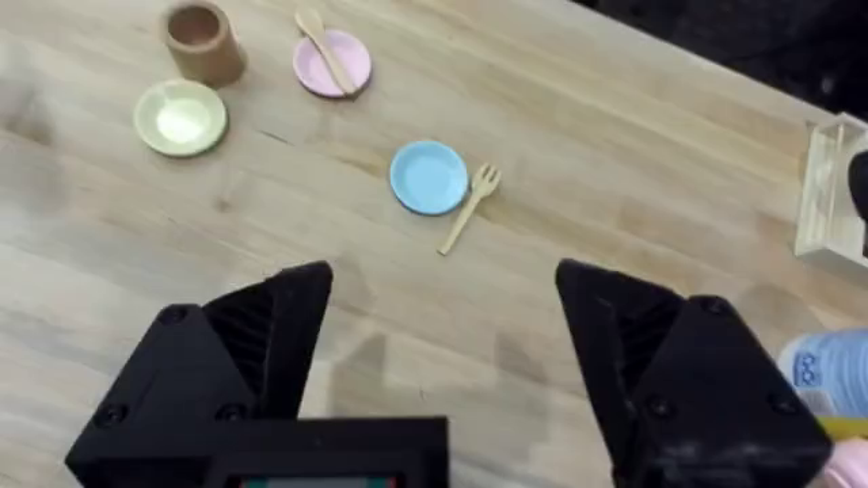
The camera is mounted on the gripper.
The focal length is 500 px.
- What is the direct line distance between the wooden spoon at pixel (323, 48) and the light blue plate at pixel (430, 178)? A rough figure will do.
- The direct distance between the wooden spoon and the light blue plate at pixel (430, 178) works out to 18 centimetres.
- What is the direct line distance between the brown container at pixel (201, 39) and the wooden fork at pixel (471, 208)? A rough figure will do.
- The direct distance between the brown container and the wooden fork works out to 31 centimetres.
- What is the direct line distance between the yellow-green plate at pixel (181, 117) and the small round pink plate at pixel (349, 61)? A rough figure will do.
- The direct distance between the yellow-green plate at pixel (181, 117) and the small round pink plate at pixel (349, 61) works out to 17 centimetres.
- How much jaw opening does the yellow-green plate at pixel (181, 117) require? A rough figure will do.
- A grasp on the yellow-green plate at pixel (181, 117) requires a jaw opening of about 8 centimetres.
